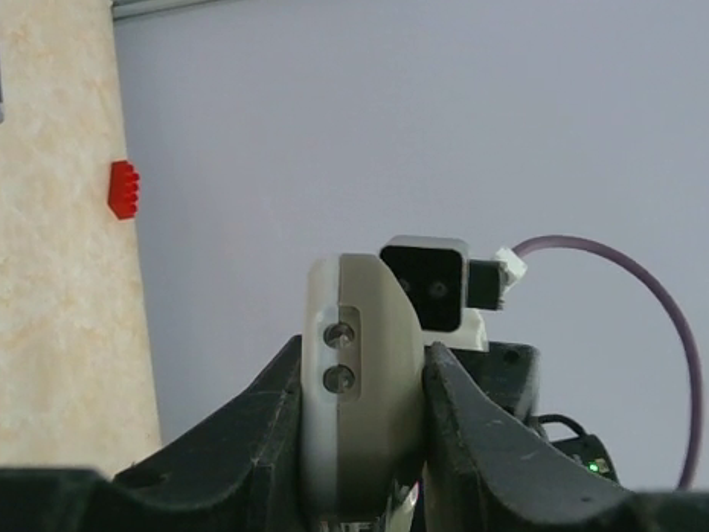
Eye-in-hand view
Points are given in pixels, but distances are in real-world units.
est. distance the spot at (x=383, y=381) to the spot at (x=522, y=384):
0.162 m
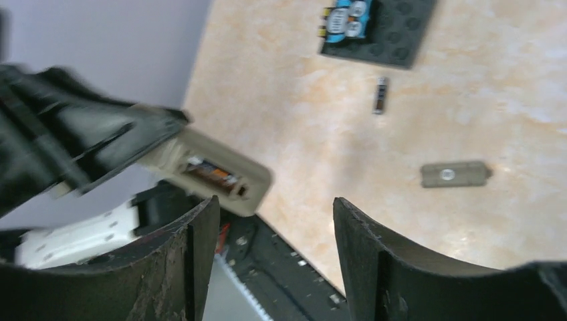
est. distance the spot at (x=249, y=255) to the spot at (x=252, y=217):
0.063 m
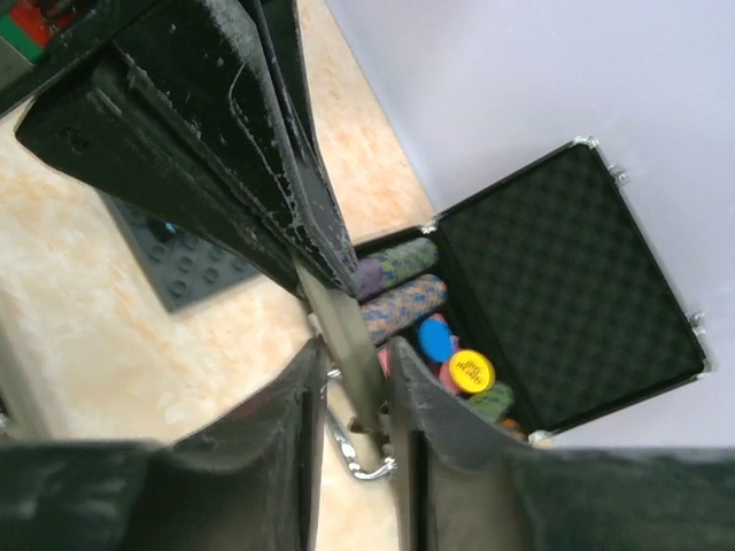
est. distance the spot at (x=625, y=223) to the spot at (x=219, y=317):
0.444 m
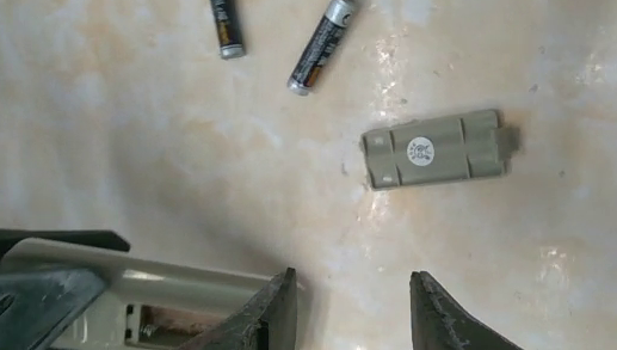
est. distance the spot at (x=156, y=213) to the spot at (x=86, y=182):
0.064 m
